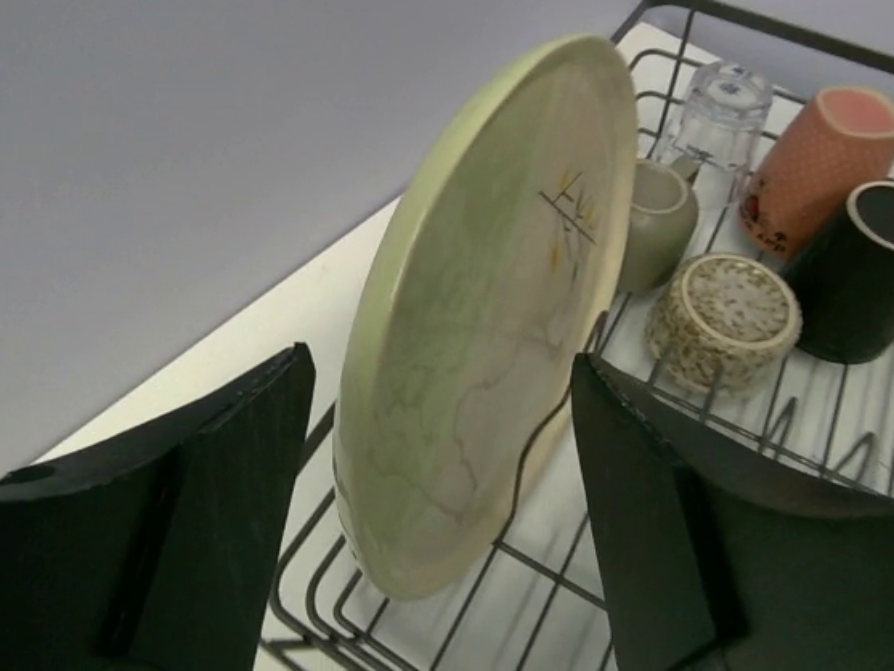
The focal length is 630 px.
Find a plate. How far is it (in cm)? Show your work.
Location: (490, 284)
Opposite edges: (357, 559), (605, 41)
Apparent size = sqrt((605 - 357)**2 + (559 - 41)**2) = 574 px
Actual size ~ 17.8 cm
Distance = focal length * actual size / apparent size = 630 * 17.8 / 574 = 19.5 cm
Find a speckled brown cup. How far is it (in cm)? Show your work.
Location: (726, 318)
Opposite edges: (679, 384), (766, 267)
Apparent size = sqrt((766 - 679)**2 + (384 - 267)**2) = 146 px
Actual size ~ 7.6 cm
Distance = focal length * actual size / apparent size = 630 * 7.6 / 146 = 32.8 cm
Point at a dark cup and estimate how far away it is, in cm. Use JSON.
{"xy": [864, 270], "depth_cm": 29.8}
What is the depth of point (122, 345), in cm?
31.6
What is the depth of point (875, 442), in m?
0.337
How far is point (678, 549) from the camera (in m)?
0.076
